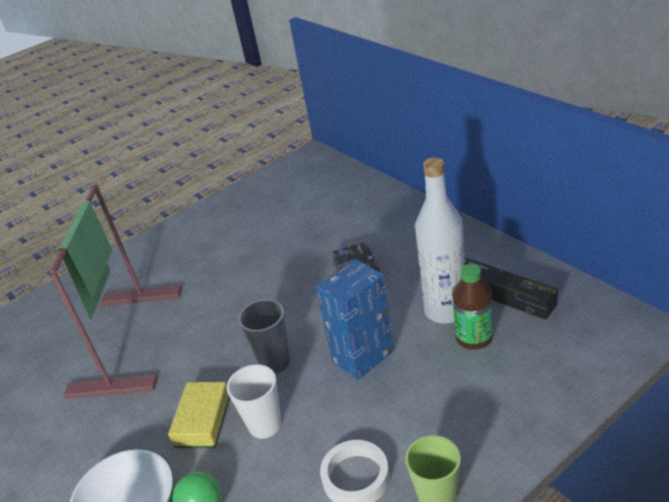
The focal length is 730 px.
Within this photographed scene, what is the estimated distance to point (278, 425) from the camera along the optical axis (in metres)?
1.136

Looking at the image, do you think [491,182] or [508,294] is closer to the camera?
[508,294]

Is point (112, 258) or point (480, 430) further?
point (112, 258)

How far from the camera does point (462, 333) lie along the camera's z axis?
3.920ft

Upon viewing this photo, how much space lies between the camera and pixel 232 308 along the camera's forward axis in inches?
54.55

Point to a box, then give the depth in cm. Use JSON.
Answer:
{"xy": [356, 318], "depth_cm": 112.6}

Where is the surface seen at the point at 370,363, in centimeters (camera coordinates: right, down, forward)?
(5.8, 18.4, 119.7)

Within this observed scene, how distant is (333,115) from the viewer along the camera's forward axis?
5.651 ft

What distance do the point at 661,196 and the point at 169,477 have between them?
835 mm

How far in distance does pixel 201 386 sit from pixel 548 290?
597mm

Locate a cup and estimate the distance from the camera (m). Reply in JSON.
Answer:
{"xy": [269, 339], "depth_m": 1.176}

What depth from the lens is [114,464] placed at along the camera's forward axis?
3.574ft

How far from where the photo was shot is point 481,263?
1.314 m

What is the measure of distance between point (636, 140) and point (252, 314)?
0.657 metres

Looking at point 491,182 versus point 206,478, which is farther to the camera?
point 491,182

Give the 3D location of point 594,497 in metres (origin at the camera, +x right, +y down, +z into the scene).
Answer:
(0.586, 0.554, 1.648)

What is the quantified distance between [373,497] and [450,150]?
0.712m

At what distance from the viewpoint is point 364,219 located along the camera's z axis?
5.068ft

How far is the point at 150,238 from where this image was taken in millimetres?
1615
